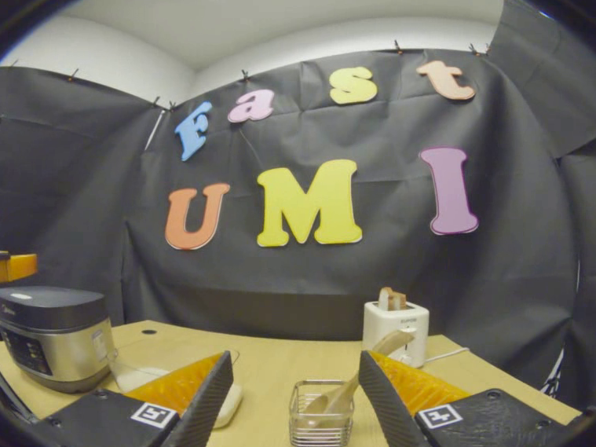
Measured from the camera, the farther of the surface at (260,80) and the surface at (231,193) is the surface at (260,80).
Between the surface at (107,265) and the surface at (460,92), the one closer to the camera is the surface at (460,92).
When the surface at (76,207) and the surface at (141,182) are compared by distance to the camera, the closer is the surface at (76,207).
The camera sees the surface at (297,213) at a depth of 84.3cm.
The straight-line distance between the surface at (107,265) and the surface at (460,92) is 173.7cm.
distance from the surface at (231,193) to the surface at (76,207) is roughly 74.3cm
